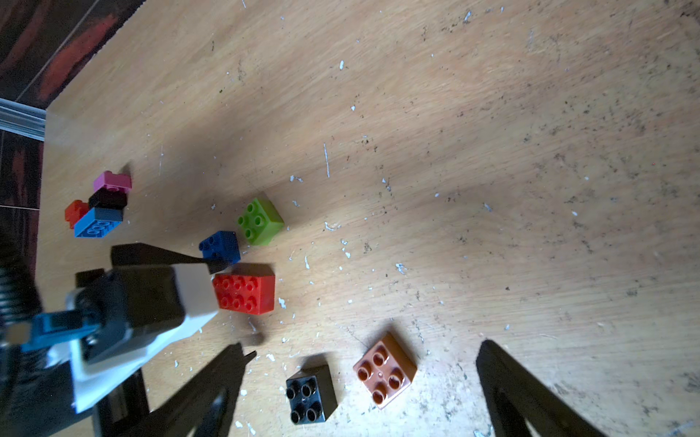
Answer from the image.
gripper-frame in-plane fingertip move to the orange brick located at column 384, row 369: right by 2.1 cm and down by 7.7 cm
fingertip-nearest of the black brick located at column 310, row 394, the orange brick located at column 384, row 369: the orange brick
